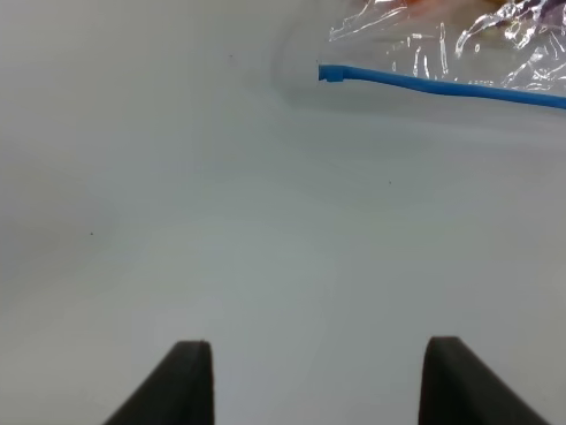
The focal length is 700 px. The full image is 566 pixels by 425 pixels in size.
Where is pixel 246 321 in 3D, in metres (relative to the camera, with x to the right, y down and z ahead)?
(-0.020, 0.061, 0.388)

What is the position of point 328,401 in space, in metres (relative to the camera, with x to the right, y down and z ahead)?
(0.024, 0.098, 0.363)

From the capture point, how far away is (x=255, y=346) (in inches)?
14.94

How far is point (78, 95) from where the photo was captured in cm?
47.9

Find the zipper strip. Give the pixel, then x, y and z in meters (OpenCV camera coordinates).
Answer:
(481,93), at (0.145, -0.087, 0.509)

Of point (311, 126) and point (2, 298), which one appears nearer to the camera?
point (2, 298)

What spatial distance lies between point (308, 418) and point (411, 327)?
0.081m

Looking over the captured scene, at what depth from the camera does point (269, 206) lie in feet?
1.435

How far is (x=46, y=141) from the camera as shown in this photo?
45.3 centimetres

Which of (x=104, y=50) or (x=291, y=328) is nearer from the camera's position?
(x=291, y=328)

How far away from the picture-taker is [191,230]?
16.61 inches

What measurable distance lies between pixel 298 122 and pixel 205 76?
0.250 feet

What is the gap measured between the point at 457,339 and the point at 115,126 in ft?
0.839

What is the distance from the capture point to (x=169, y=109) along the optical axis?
0.478 meters

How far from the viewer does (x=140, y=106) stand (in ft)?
1.568

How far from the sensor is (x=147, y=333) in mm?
379

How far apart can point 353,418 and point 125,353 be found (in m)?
0.124
